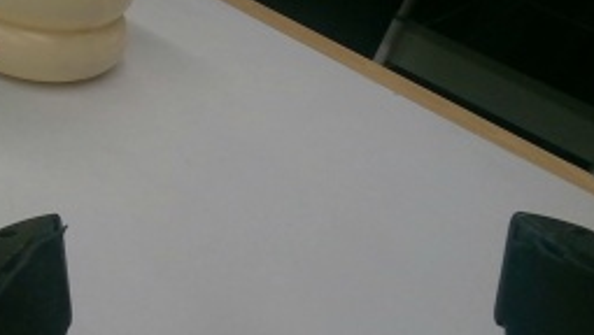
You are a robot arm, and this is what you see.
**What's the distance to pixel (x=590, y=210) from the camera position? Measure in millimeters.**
It's roughly 397 mm from the lens.

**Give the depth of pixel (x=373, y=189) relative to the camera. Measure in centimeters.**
That's 31.4 cm.

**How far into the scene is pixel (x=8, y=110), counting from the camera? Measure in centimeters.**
The depth is 24.7 cm.

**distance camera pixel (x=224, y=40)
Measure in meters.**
Maybe 0.409 m.

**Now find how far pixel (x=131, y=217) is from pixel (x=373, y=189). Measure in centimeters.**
Around 15.3 cm, point to point.

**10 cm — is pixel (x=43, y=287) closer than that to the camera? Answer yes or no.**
yes

